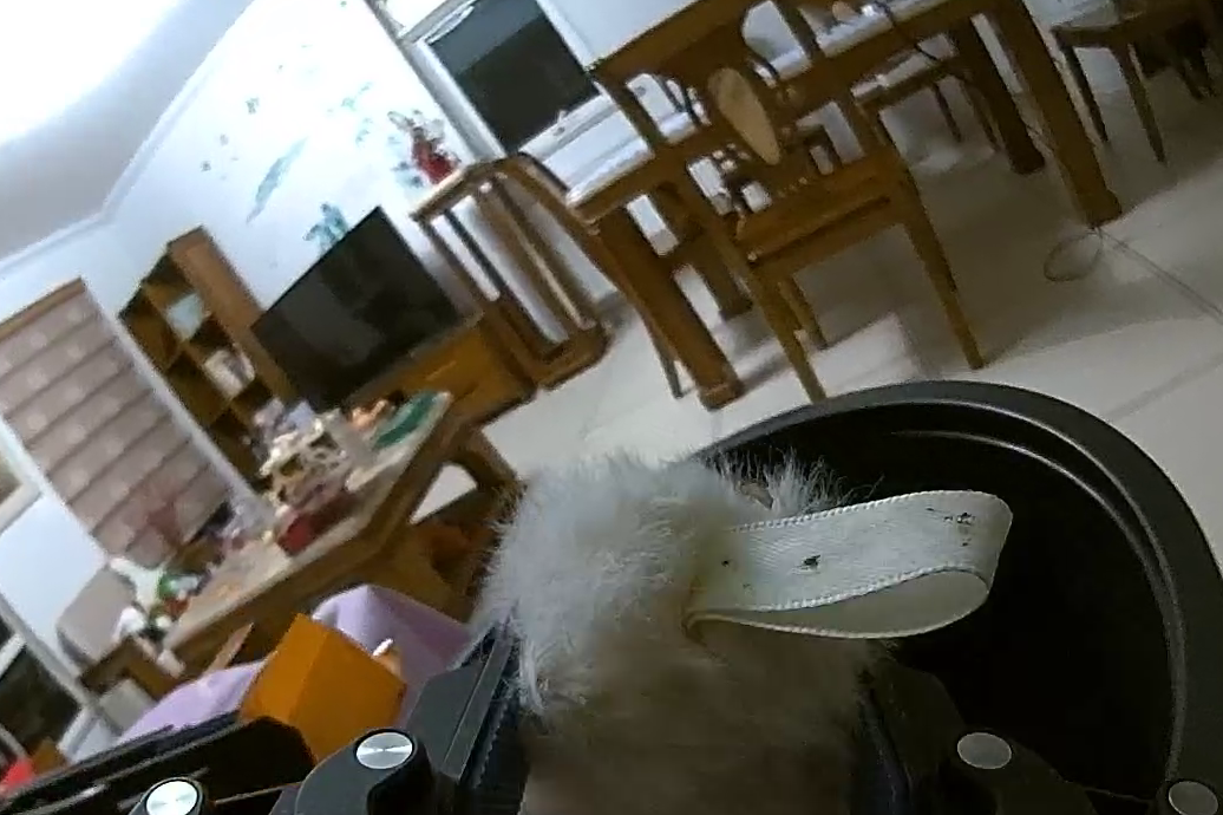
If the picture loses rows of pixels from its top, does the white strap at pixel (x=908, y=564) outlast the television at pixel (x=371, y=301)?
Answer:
yes
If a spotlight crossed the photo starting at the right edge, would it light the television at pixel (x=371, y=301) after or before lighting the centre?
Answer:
after
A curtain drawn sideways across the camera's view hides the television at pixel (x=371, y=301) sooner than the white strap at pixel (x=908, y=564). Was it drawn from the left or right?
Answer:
left
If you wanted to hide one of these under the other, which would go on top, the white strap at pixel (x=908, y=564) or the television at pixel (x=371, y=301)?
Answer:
the television
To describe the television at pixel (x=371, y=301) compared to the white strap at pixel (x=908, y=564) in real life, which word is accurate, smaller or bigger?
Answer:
bigger
